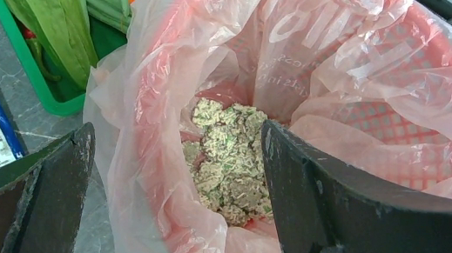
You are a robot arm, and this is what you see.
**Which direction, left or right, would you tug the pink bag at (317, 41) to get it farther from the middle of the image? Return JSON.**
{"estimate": "right"}

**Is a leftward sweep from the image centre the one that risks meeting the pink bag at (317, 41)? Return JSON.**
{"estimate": "no"}

